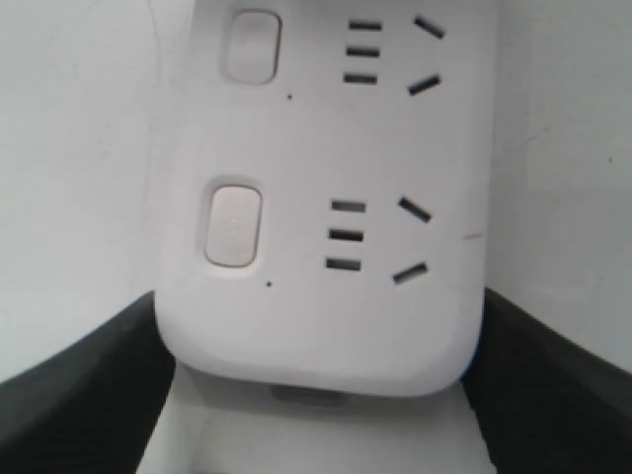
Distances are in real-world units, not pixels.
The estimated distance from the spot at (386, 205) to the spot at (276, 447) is 7 cm.
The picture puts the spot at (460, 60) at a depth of 11 cm.
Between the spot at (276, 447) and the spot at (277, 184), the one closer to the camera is the spot at (277, 184).
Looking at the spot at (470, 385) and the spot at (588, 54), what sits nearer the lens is the spot at (470, 385).
